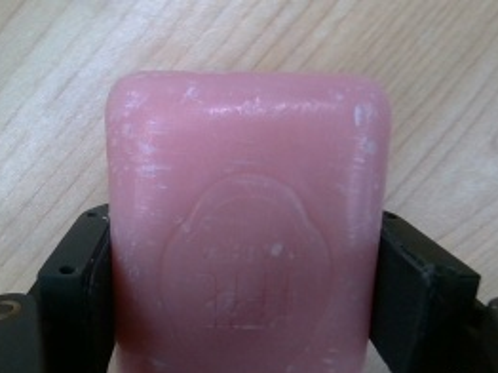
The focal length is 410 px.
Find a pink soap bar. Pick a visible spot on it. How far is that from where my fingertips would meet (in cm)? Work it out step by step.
Where the fingertips would meet: pixel (229, 256), depth: about 11.4 cm
Pink soap bar: pixel (248, 153), depth: about 6.3 cm
Ahead = object depth - fingertip depth = 6.3 - 11.4 = -5.1 cm
Right of the fingertips: about -0.1 cm
Down from the fingertips: about -1.9 cm
Total distance = sqrt(ahead^2 + right^2 + down^2) = sqrt((-5.1)^2 + (-0.1)^2 + (-1.9)^2) = 5.4 cm
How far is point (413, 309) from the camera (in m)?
0.07
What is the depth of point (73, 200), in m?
0.11
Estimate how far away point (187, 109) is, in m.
0.06
